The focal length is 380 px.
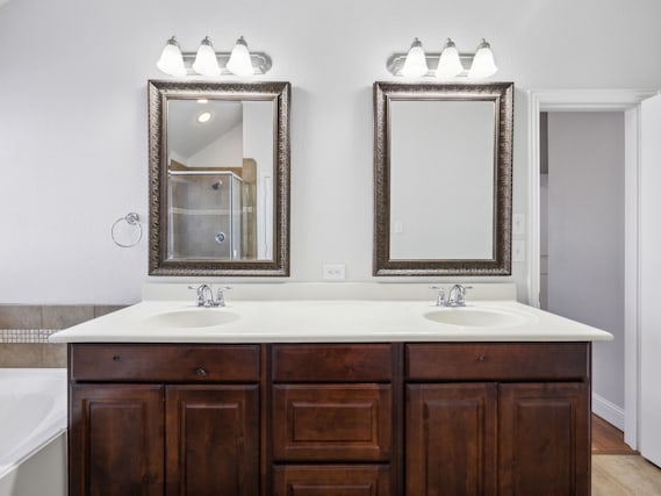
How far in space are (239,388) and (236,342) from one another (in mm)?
163

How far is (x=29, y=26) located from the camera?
75.7 inches

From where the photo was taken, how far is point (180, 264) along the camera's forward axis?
75.9 inches

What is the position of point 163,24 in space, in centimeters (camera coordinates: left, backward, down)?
(83, -192, -111)

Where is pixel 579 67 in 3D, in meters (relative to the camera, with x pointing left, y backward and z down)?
(-1.27, -1.93, -0.92)

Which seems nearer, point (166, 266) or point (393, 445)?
point (393, 445)

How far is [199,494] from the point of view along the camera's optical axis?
1327 mm

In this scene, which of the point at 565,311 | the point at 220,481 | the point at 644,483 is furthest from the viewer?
the point at 565,311

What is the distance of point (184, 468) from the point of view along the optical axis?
133cm

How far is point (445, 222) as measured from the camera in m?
1.91

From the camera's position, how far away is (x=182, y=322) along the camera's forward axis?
1.74m

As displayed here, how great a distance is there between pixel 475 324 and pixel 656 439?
3.71 feet

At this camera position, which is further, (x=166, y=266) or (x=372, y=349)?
(x=166, y=266)

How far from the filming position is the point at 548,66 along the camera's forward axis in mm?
1931

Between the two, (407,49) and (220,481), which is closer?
(220,481)

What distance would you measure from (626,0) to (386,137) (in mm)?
1424

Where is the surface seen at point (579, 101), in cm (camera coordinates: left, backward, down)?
(-127, -193, -75)

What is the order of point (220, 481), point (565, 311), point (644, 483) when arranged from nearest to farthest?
point (220, 481) → point (644, 483) → point (565, 311)

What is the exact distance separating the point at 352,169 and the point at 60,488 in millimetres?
1714

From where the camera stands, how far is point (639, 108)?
6.40ft

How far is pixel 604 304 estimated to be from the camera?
239 centimetres

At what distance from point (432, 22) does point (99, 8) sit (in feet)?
5.47

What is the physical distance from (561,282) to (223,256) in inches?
94.0
